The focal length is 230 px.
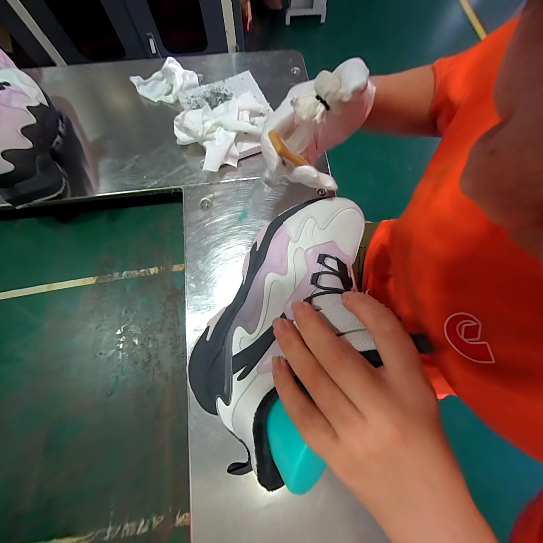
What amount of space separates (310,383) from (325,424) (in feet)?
0.074

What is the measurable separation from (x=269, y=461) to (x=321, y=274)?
144mm

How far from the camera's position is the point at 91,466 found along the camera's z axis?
0.284m

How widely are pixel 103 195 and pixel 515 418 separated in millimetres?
528

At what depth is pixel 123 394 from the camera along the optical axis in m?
0.310

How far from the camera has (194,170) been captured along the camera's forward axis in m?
0.371

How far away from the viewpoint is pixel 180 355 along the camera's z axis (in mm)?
322

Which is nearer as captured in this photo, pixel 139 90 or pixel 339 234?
pixel 339 234

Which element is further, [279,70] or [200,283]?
[279,70]

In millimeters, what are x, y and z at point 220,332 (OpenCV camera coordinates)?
(-50, 59, 225)

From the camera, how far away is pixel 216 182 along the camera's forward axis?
14.32 inches

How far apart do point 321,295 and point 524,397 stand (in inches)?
6.10

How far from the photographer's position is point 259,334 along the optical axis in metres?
0.195

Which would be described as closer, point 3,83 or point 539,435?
point 539,435

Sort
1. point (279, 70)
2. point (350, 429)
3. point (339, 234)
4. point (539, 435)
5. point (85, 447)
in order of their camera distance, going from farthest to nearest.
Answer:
point (279, 70) > point (85, 447) > point (339, 234) > point (539, 435) > point (350, 429)

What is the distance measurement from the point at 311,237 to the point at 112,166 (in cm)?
35.0

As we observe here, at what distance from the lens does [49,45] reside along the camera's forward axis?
1132 mm

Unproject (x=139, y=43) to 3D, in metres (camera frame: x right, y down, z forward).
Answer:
(-0.674, -1.165, 1.177)

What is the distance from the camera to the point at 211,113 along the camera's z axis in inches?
13.90

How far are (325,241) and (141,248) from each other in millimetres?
293

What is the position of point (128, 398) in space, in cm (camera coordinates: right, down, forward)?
(-19.1, 17.0, 30.9)

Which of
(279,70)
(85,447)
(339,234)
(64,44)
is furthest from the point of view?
(64,44)

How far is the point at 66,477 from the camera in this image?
0.280m
